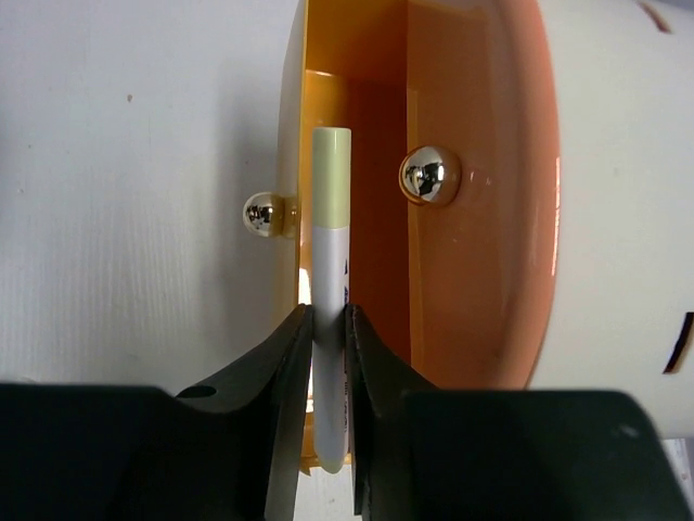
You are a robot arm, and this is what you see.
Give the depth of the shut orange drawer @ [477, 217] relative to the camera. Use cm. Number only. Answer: 13.9
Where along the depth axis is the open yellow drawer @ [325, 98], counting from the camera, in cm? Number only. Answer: 25.5
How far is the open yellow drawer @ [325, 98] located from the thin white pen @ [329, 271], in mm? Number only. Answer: 157
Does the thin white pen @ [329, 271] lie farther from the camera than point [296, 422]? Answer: Yes
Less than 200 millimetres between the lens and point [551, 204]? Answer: Yes
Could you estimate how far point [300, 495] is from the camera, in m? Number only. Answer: 0.327
